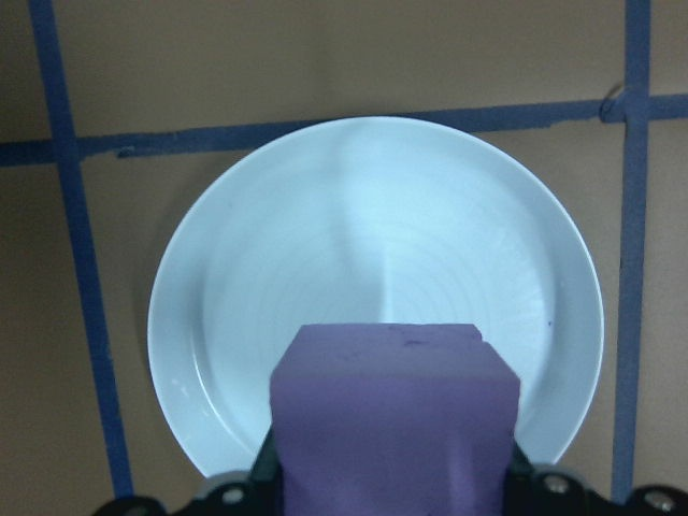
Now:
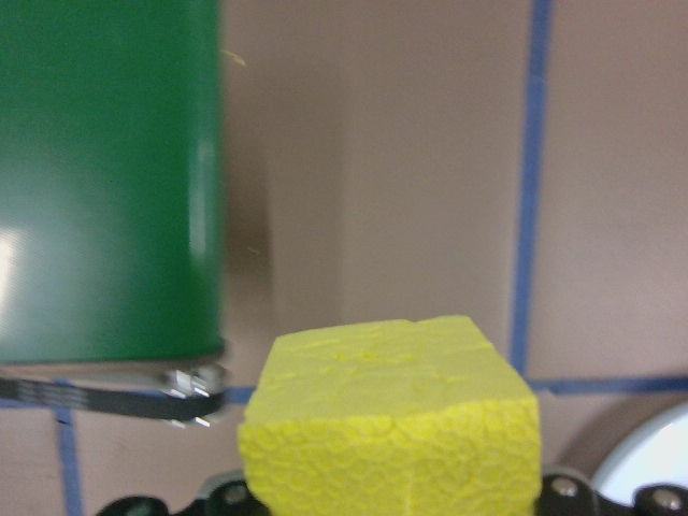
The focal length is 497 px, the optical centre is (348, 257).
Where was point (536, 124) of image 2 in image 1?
out of view
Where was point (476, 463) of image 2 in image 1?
moved
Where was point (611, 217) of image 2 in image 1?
out of view
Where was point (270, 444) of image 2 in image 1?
moved
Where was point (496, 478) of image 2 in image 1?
moved
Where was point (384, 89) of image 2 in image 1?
out of view
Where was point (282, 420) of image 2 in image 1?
moved
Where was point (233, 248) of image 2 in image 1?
out of view
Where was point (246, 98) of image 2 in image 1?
out of view
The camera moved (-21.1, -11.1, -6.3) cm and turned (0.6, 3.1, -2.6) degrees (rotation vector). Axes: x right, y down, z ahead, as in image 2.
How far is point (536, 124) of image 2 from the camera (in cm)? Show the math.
Same point in image 1: out of view, so can't triangulate
Depth ≈ 24.1 cm
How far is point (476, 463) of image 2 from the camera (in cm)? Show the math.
Same point in image 1: it moved, so can't triangulate
Depth ≈ 10.0 cm
